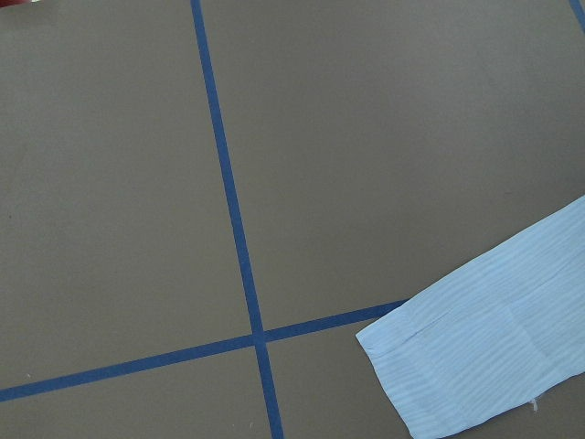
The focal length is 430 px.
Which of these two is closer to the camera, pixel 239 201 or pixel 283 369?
pixel 283 369

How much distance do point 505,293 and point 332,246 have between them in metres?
0.16

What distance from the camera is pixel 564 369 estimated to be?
35.9 centimetres

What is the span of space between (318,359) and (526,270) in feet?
0.66

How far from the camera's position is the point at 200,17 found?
449mm

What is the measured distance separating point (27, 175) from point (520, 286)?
18.44 inches

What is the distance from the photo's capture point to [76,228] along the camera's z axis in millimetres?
395

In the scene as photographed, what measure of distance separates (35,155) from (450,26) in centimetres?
43.9

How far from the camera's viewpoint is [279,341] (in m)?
0.37

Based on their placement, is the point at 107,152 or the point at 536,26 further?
the point at 536,26

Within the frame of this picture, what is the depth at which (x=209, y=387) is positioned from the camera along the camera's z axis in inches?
14.19

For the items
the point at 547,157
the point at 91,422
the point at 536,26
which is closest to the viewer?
the point at 91,422

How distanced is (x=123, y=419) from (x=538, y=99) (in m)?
0.49

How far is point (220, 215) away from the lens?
15.61 inches

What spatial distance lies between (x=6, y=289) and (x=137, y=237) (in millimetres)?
124

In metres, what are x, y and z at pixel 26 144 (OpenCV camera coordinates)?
(-0.262, -0.076, 0.415)

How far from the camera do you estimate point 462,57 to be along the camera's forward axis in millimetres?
434

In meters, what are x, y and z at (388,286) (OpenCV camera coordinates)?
(0.085, 0.058, 0.380)

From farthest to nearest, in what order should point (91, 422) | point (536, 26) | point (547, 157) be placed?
1. point (536, 26)
2. point (547, 157)
3. point (91, 422)

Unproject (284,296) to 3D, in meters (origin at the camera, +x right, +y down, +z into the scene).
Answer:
(-0.007, 0.067, 0.378)

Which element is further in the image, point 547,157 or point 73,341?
point 547,157

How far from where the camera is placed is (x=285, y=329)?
371 mm

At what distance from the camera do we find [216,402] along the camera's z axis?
1.174 ft
